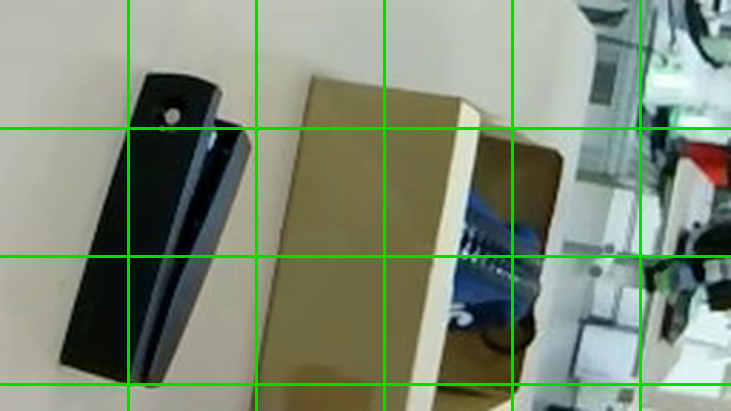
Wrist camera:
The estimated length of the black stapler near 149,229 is 12.2 cm.
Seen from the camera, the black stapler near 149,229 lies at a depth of 38.8 cm.
